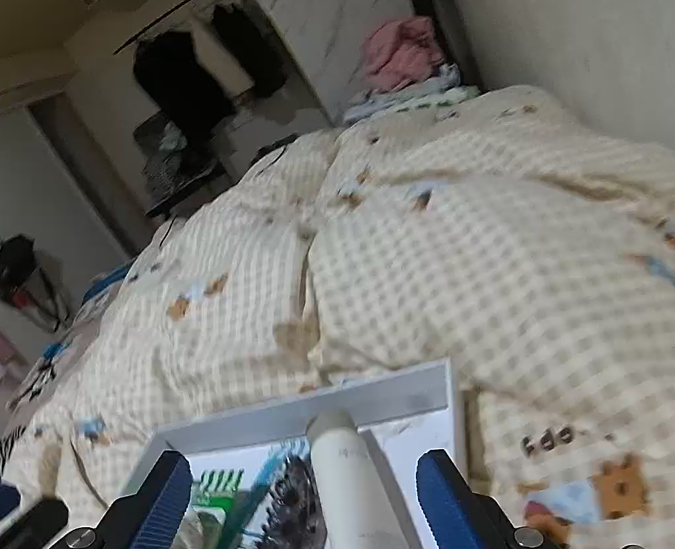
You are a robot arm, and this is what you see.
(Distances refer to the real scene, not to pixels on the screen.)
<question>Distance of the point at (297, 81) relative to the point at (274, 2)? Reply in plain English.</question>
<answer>As the crow flies, the point at (274, 2) to the point at (297, 81) is 637 millimeters.</answer>
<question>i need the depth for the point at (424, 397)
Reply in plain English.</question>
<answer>The distance from the camera to the point at (424, 397) is 224 millimeters.</answer>
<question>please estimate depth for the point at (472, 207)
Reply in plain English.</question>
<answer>The z-distance from the camera to the point at (472, 207) is 289 millimeters.</answer>
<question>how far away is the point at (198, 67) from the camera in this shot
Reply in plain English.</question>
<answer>The point at (198, 67) has a depth from the camera of 1948 millimeters.</answer>
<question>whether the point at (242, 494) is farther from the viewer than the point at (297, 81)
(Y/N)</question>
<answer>N</answer>
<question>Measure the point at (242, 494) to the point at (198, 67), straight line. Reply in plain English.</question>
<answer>In the real scene, the point at (242, 494) and the point at (198, 67) are separated by 2260 millimeters, point to point.</answer>
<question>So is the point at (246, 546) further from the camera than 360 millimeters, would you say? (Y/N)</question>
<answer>N</answer>
